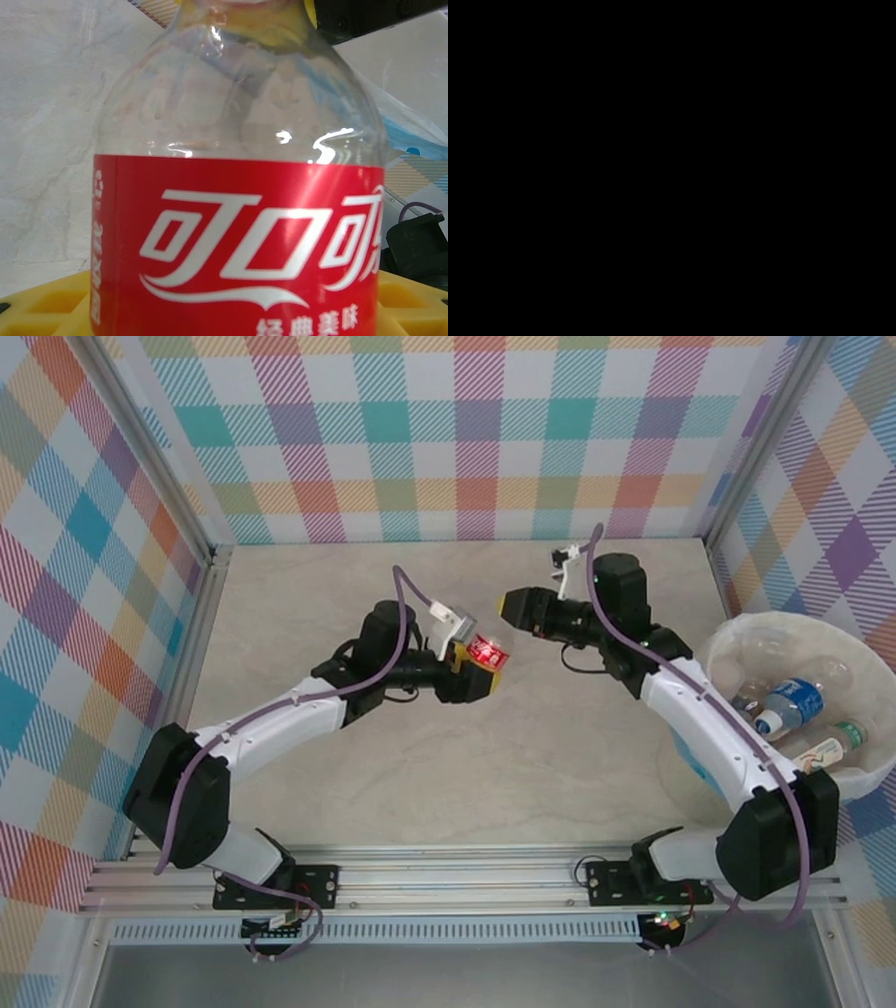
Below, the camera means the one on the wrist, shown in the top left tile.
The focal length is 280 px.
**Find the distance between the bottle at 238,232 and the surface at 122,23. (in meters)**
around 0.607 m

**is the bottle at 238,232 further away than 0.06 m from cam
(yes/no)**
no

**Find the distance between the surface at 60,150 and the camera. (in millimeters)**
around 322 mm

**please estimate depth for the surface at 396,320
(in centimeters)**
around 5.5 cm

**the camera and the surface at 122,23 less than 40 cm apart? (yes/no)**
no

